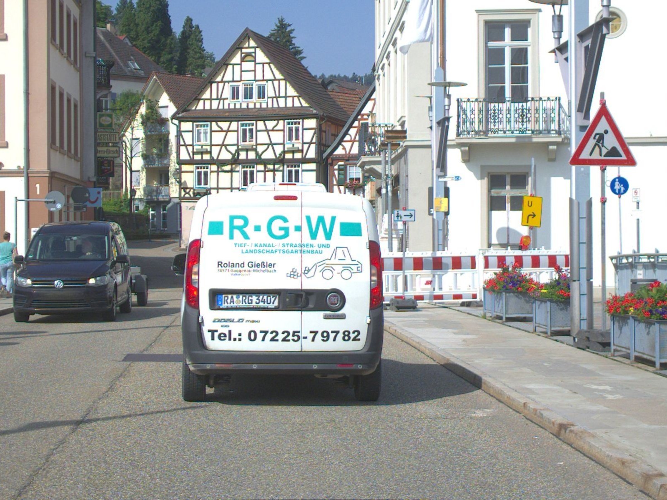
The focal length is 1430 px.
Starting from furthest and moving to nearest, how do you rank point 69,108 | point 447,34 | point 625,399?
1. point 69,108
2. point 447,34
3. point 625,399

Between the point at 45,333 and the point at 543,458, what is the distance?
43.3ft

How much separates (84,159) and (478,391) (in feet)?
122

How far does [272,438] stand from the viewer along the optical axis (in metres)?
10.3

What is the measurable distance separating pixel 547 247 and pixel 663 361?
1844 cm

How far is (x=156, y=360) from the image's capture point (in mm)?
16600

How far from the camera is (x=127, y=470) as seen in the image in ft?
29.2

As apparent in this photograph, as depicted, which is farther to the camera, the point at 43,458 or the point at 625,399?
the point at 625,399

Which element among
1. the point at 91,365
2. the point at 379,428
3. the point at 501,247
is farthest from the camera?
the point at 501,247

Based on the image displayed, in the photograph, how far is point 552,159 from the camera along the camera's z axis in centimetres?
3352

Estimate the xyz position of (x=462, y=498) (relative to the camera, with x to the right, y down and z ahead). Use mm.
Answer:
(724, 1378, 7994)

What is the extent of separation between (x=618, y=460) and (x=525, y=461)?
0.66 m

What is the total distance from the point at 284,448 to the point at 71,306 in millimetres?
15630

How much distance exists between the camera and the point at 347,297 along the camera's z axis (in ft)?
39.4

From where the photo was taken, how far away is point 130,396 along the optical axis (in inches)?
502

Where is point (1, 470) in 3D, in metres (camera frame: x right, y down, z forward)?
(-2.05, 1.36, 8.81)

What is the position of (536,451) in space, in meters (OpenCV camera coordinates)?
(1.39, 1.37, 9.80)

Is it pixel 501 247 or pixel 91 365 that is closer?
pixel 91 365

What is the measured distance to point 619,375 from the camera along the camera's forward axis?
13917 mm

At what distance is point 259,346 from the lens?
12.0 m

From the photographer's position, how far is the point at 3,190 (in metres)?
43.0

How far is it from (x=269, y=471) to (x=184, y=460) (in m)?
0.67

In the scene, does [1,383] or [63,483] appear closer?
[63,483]
